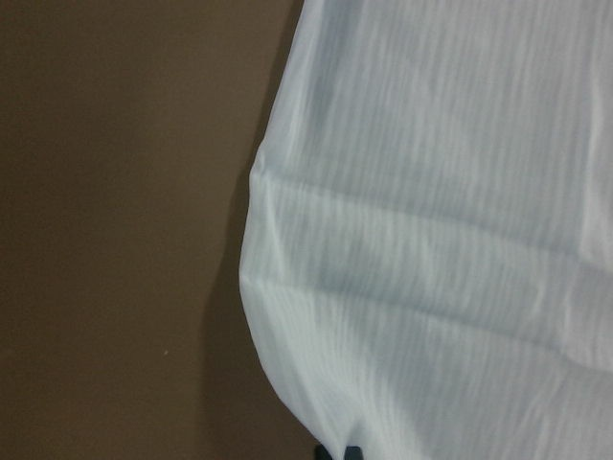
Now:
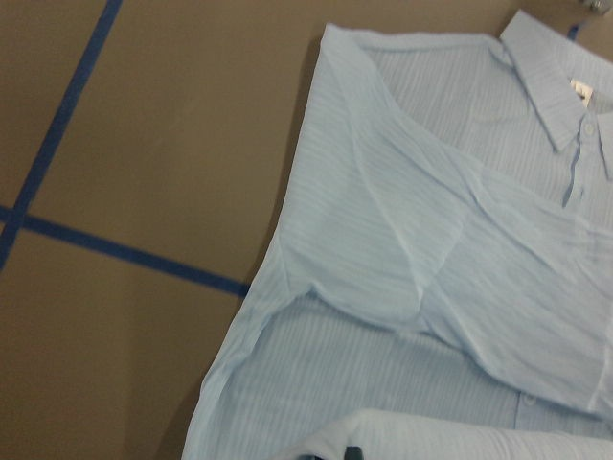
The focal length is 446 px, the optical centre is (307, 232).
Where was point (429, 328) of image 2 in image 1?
out of view
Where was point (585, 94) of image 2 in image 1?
out of view
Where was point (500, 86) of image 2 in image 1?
out of view
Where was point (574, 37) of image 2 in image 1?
out of view
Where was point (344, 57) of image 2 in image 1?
out of view
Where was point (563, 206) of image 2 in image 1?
out of view
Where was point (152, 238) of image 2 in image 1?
out of view
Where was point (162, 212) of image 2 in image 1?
out of view
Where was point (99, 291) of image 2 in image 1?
out of view
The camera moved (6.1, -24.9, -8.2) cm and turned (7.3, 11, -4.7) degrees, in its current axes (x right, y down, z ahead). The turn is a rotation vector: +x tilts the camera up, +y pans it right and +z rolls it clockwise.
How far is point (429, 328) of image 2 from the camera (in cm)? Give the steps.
Match in image 1: out of view, so can't triangulate
Depth ≈ 35.4 cm
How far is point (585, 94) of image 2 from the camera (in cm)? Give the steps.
Match in image 1: out of view, so can't triangulate
Depth ≈ 44.2 cm
